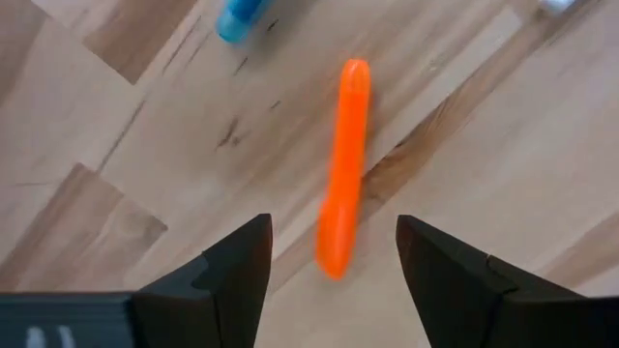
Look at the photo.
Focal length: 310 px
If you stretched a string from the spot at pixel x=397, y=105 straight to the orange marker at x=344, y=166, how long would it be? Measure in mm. around 31 millimetres
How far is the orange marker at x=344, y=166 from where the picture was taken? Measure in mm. around 120 millimetres
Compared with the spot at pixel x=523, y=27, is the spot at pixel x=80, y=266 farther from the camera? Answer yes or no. yes
